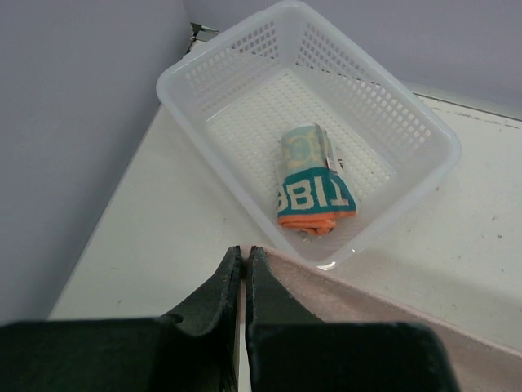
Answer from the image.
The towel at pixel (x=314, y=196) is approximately 8.6 centimetres in width.
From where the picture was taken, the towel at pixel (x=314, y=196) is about 40.8 centimetres away.
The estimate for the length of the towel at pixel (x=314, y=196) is 14.7 centimetres.
